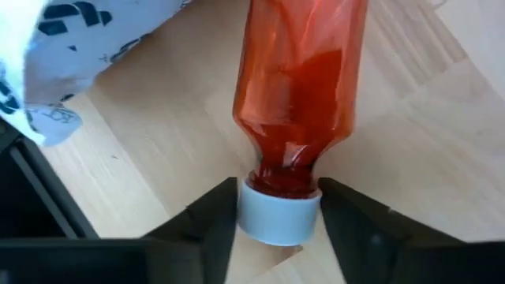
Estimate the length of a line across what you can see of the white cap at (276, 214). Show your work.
Physical size ~ 2.7 cm
Endpoints: (237, 208), (315, 220)
Size in the image = sqrt((315 - 237)**2 + (220 - 208)**2) = 79 px
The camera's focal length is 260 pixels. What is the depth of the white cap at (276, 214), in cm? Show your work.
Distance = focal length * physical size / size in the image = 260 * 2.7 / 79 = 8.9 cm
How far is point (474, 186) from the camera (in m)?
0.09
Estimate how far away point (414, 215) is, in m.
0.10
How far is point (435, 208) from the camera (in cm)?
9.3
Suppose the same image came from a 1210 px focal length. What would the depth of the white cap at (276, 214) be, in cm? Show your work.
Distance = focal length * physical size / size in the image = 1210 * 2.7 / 79 = 41.4 cm
